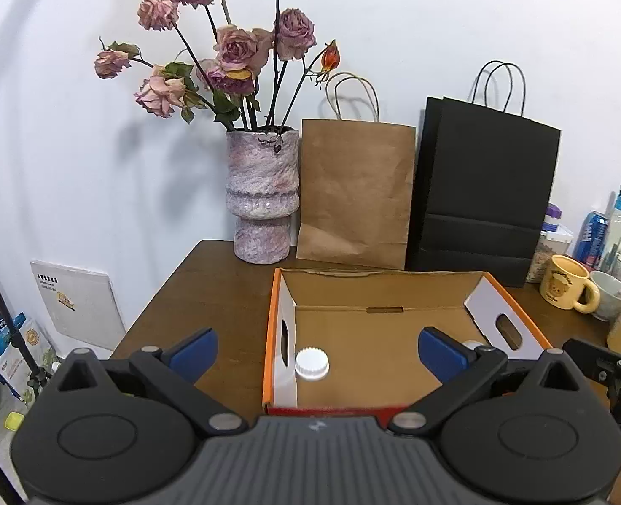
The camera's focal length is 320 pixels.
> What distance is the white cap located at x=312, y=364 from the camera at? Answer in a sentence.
In this image, the depth of the white cap located at x=312, y=364 is roughly 34.8 cm.
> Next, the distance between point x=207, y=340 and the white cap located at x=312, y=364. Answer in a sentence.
Point x=207, y=340 and the white cap located at x=312, y=364 sit about 24.3 cm from each other.
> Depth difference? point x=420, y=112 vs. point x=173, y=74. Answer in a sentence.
The distance from the camera to point x=420, y=112 exceeds that to point x=173, y=74 by 16.4 cm.
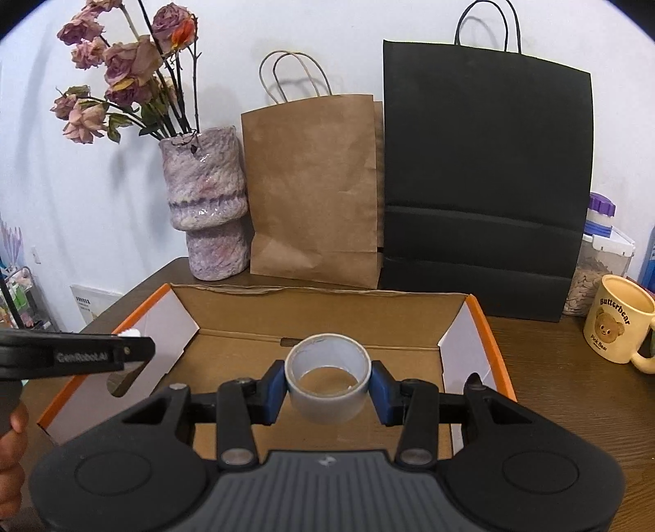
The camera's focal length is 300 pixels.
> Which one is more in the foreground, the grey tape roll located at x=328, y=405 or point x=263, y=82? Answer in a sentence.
Of the grey tape roll located at x=328, y=405 and point x=263, y=82, the camera is closer to the grey tape roll located at x=328, y=405.
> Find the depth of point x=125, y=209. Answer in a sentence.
From the viewpoint of this photo, point x=125, y=209 is 61.3 cm away.
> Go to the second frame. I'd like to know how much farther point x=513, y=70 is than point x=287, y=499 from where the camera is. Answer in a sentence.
The difference in camera distance, point x=513, y=70 minus point x=287, y=499, is 16.7 cm.
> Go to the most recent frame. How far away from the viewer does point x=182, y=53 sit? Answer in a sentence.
The depth of point x=182, y=53 is 36.1 cm.
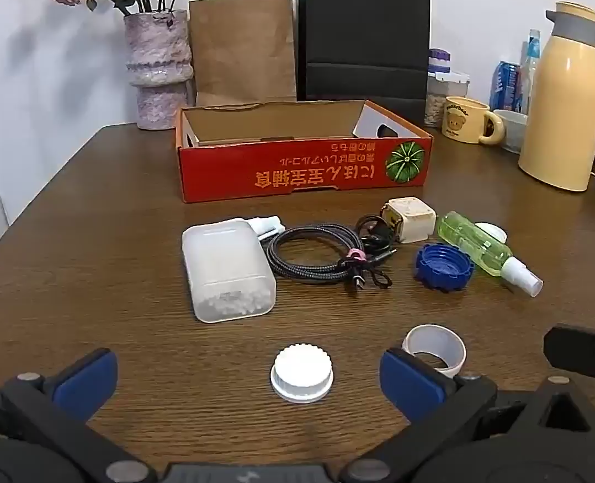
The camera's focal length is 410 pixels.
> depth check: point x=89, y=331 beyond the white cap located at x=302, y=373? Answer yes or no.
yes
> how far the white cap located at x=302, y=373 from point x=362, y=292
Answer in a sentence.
The distance separating the white cap located at x=302, y=373 and point x=362, y=292 is roughly 11.9 cm.
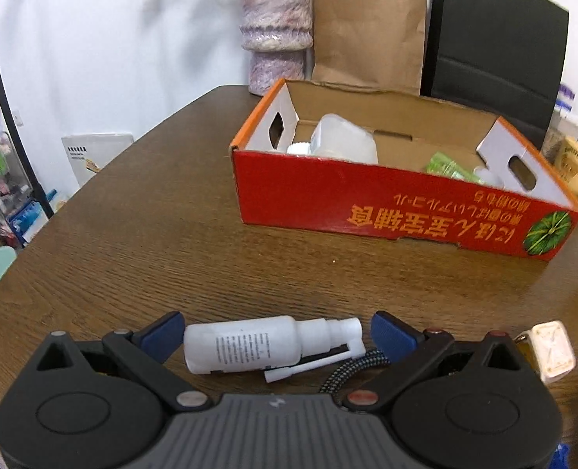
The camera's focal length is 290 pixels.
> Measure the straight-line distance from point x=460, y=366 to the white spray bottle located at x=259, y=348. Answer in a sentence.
Measured point to point, point x=460, y=366 and the white spray bottle located at x=259, y=348 are 9.5 cm apart.
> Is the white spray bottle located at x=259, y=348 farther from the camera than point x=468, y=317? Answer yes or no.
no
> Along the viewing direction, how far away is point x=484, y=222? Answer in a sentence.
The distance between the lens and point x=484, y=222 is 20.2 cm.
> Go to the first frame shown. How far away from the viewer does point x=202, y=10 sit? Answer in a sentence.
The distance from the camera to point x=202, y=10 is 46.5 cm.
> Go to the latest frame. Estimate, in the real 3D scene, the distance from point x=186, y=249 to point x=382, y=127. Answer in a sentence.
In the real scene, point x=186, y=249 and point x=382, y=127 are separated by 31.7 cm, point to point.
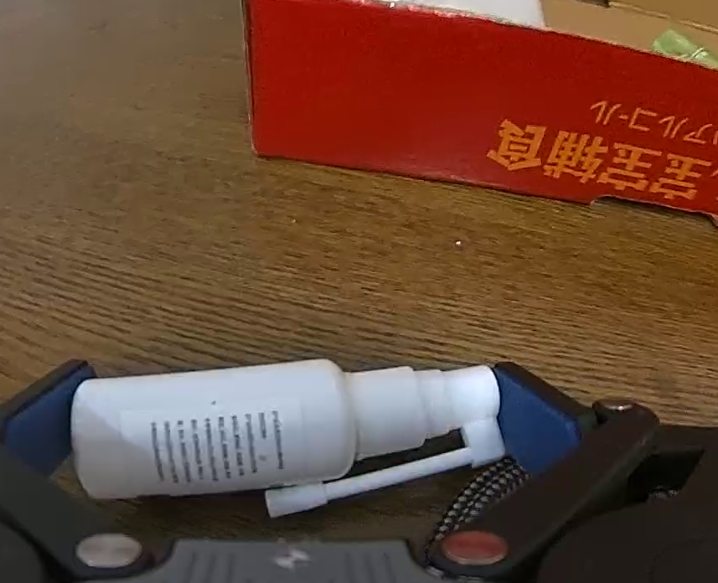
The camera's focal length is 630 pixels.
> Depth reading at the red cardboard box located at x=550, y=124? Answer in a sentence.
The distance from the camera to the red cardboard box located at x=550, y=124 is 20.1 cm.
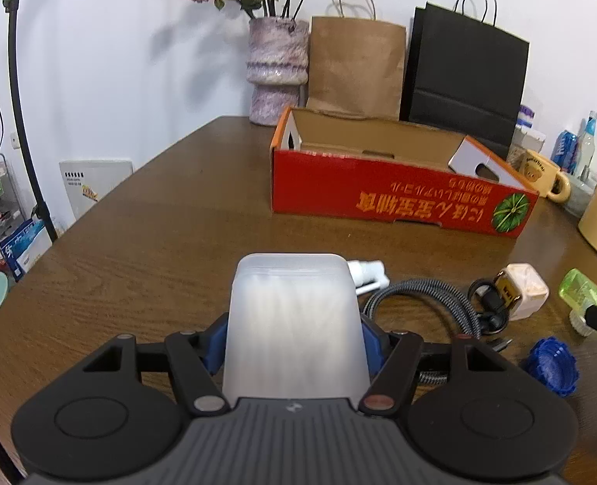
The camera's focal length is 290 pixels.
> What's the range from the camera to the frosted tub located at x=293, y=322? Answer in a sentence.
The range from the camera to the frosted tub located at x=293, y=322 is 11.5 cm.
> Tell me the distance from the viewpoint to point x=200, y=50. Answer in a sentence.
In camera coordinates, point x=200, y=50 has a depth of 59.4 cm.
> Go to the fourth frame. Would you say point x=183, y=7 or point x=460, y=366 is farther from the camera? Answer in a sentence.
Between point x=183, y=7 and point x=460, y=366, the more distant from the lens is point x=183, y=7.
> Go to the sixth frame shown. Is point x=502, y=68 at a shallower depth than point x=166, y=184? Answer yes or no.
no
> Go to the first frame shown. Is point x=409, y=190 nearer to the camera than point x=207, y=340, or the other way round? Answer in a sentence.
Comparing point x=207, y=340 with point x=409, y=190, the nearer to the camera is point x=207, y=340.
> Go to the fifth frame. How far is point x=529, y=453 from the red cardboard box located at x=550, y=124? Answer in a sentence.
In the real scene, point x=529, y=453 and the red cardboard box located at x=550, y=124 are separated by 12.1 cm, point to point.
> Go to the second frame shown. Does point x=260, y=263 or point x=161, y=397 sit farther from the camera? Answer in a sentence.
Between point x=161, y=397 and point x=260, y=263, the one that lies farther from the camera is point x=260, y=263.
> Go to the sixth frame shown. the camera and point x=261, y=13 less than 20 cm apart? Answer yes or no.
no
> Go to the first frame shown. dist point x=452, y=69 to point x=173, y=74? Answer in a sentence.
In the real scene, point x=452, y=69 and point x=173, y=74 are separated by 49.3 cm, point to point.
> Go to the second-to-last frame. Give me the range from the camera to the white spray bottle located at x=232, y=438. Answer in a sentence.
Seen from the camera, the white spray bottle located at x=232, y=438 lies at a depth of 12.2 cm.
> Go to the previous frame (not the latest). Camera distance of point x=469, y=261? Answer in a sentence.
Along the camera's viewing axis, point x=469, y=261 is 20.6 cm out.
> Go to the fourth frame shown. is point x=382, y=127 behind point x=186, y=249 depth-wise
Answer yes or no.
yes
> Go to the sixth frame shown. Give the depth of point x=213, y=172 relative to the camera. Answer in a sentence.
Measured from the camera, point x=213, y=172 is 37.7 cm away.
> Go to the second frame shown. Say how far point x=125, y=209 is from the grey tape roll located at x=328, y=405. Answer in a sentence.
distance from point x=125, y=209 to the grey tape roll located at x=328, y=405 is roughly 75.3 cm
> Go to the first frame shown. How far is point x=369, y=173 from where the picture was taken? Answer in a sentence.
Point x=369, y=173 is at a depth of 53.6 cm.
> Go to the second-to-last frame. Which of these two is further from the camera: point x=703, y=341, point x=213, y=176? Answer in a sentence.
When point x=703, y=341 and point x=213, y=176 are compared by camera distance, the farther is point x=213, y=176.
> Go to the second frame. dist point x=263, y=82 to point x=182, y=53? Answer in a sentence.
In the real scene, point x=263, y=82 and point x=182, y=53 are separated by 18.1 cm, point to point.
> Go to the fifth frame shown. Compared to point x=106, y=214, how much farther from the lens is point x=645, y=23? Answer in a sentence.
Compared with point x=106, y=214, point x=645, y=23 is farther from the lens by 15.7 cm.
